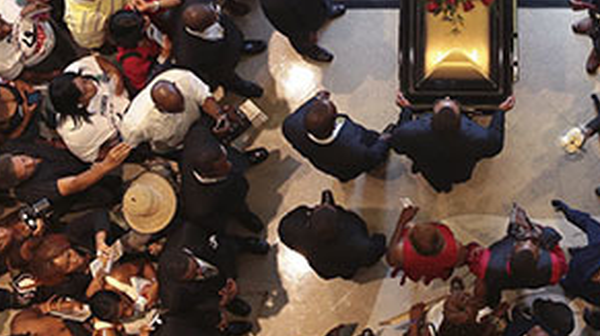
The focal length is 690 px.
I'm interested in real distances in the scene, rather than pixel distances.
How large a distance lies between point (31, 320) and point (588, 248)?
3.35m

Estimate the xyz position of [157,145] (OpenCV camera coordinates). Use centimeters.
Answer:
(-87, -16, 470)

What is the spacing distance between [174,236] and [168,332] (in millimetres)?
567

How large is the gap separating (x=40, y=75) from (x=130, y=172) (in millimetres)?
930

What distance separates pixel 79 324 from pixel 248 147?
1788 millimetres

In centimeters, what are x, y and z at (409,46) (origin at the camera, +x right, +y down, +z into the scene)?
(79, -88, 492)

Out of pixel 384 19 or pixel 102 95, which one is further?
pixel 384 19

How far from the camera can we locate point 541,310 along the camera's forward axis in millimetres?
3851

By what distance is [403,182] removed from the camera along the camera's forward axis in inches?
213

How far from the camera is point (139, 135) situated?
458cm

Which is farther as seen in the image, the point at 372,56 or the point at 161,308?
the point at 372,56

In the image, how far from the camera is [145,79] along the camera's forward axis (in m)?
4.92

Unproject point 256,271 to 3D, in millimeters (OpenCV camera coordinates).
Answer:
(-285, 747, 5444)

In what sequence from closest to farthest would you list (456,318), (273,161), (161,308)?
(456,318) < (161,308) < (273,161)

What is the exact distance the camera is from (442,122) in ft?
13.1

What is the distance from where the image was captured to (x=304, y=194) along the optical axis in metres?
5.52

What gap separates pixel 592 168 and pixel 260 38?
2913 mm

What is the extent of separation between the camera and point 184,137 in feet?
15.5

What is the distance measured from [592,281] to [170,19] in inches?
128

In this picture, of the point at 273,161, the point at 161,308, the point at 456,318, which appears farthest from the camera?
the point at 273,161

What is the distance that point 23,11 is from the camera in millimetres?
4806

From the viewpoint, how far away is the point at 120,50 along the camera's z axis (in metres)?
5.00
